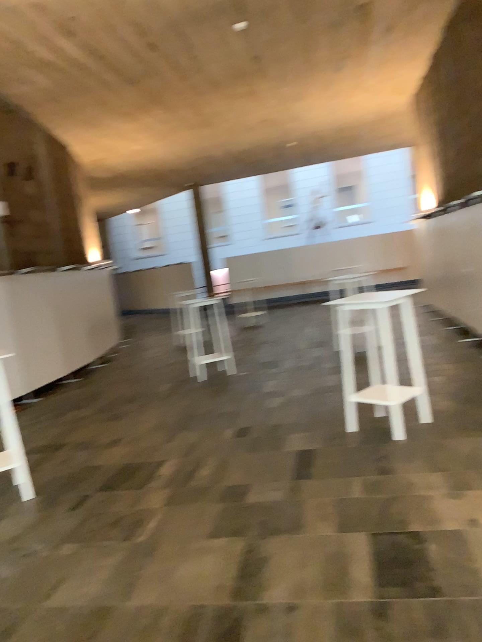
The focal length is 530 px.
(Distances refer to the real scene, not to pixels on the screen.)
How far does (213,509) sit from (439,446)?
5.95 feet

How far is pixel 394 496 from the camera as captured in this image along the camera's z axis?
11.1 ft

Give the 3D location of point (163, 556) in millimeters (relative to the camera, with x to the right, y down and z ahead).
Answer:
(-442, 1400, 3053)

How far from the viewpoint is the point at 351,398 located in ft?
15.7

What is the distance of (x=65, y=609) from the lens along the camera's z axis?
2.70 m

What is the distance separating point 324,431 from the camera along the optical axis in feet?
15.7

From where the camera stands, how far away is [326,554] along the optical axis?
284 cm

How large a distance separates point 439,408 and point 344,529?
228 centimetres

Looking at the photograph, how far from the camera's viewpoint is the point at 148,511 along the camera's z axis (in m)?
3.66

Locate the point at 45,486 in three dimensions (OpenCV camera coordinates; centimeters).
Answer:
(-161, 143, 438)

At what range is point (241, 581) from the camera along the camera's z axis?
270 cm

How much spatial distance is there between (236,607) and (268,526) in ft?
2.40

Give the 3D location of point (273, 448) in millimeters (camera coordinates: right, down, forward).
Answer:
(288, 1152, 4520)

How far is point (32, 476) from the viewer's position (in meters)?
4.67

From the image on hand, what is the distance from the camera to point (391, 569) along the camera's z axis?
2.62 metres
